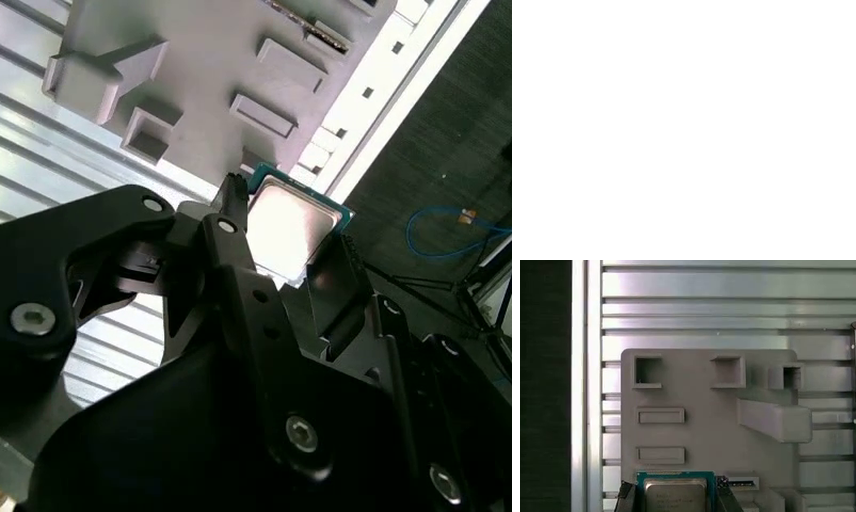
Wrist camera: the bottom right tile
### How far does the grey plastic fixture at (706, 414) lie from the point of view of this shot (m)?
0.399 metres

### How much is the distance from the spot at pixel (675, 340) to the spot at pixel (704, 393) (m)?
0.074 metres

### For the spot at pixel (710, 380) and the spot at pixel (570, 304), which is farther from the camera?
The spot at pixel (570, 304)

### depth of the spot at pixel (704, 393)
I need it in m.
0.399 metres

